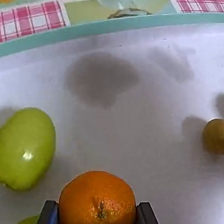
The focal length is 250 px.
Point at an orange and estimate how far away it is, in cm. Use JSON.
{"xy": [98, 209], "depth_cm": 10.0}
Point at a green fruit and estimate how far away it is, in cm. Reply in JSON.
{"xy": [21, 153], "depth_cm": 13.0}
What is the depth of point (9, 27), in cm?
19.3
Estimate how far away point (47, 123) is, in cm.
14.4
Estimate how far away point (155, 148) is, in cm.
17.8
